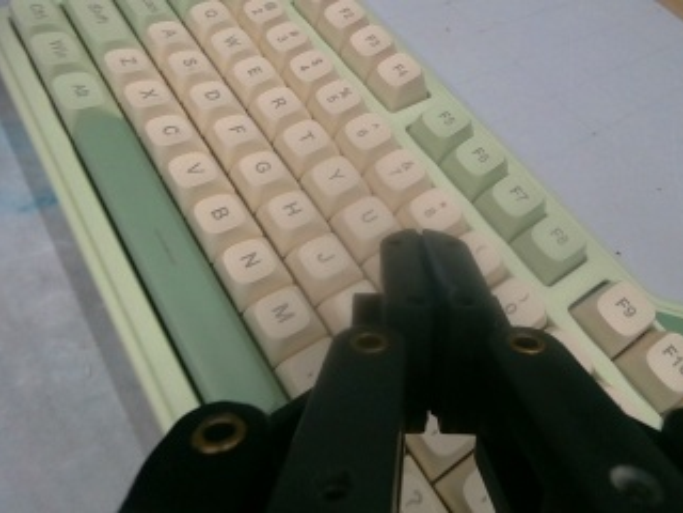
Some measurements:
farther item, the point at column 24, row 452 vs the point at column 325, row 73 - the point at column 325, row 73
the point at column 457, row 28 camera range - 26 cm
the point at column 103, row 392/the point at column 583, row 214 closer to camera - the point at column 103, row 392
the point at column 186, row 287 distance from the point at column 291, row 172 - 5 cm
